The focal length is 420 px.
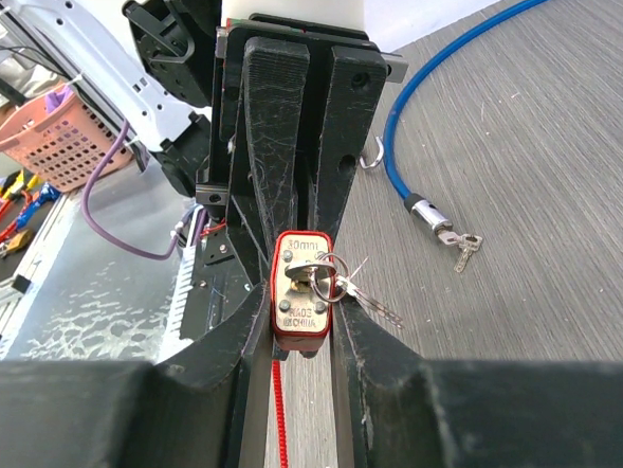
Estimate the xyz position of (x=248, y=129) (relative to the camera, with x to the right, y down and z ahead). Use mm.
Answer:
(-24, -39, 158)

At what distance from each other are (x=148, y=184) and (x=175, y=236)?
0.234 meters

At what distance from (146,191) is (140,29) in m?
0.546

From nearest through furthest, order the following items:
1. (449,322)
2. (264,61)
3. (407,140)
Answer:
1. (264,61)
2. (449,322)
3. (407,140)

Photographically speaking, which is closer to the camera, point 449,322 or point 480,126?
point 449,322

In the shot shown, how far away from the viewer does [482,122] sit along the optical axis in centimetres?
48.8

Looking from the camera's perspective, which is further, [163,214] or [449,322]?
[163,214]

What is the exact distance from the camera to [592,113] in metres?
0.424

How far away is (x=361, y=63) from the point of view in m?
0.154

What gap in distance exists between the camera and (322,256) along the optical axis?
0.420 feet

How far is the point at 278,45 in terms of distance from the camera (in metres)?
0.150

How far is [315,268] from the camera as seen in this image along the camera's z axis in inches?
4.88

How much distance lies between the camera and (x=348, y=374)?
0.273ft

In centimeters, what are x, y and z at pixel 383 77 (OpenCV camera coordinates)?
(2.7, -5.9, 15.8)

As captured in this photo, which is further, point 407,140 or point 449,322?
point 407,140

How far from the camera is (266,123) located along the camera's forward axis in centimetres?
15.7

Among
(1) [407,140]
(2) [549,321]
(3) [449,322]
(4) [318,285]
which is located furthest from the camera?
(1) [407,140]

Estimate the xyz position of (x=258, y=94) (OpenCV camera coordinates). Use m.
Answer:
(-0.019, -0.050, 0.152)

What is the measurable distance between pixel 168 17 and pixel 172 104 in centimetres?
20.8

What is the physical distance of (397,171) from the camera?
50.2 cm

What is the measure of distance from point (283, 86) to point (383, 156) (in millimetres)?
384

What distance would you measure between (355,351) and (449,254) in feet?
1.088

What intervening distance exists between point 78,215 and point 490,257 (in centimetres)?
81.4
